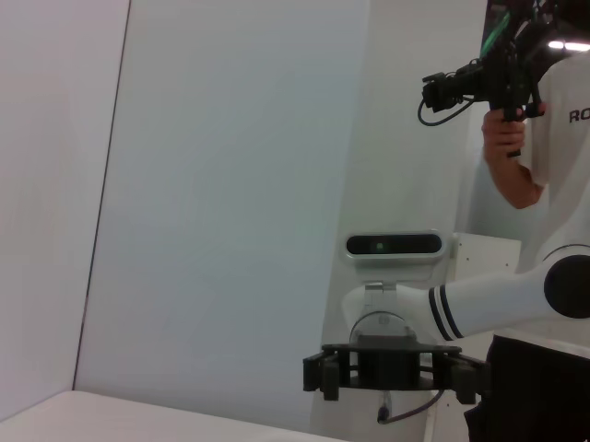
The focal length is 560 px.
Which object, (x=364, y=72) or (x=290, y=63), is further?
(x=364, y=72)

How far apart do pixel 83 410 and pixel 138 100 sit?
493mm

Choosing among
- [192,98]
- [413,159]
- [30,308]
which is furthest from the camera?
[413,159]

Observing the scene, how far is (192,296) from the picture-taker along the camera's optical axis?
942 mm

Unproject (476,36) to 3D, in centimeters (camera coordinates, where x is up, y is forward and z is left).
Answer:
(60.9, 184.0, -60.7)

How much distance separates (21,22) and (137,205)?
35.3 cm

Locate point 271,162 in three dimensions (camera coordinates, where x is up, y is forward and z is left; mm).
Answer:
(103, 941, 29)

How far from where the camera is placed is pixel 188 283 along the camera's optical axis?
942 mm

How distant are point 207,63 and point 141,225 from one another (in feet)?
0.96

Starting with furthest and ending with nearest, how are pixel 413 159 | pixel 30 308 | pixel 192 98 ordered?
pixel 413 159 → pixel 192 98 → pixel 30 308

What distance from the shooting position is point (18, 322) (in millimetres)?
752

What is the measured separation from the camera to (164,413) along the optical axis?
0.87 meters

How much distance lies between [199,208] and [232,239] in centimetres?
7.6

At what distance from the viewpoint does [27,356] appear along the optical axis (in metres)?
0.79

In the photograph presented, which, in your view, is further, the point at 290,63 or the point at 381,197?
the point at 381,197

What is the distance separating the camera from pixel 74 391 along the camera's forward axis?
915 millimetres

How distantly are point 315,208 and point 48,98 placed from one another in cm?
43.8

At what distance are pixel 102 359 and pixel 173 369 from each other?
11.9cm

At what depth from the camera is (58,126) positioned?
2.533 feet

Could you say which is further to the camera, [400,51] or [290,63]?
[400,51]

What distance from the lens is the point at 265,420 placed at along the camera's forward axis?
0.94m

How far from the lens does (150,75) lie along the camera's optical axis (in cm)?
93.1

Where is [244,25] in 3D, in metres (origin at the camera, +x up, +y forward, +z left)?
(0.328, 0.932, 0.073)
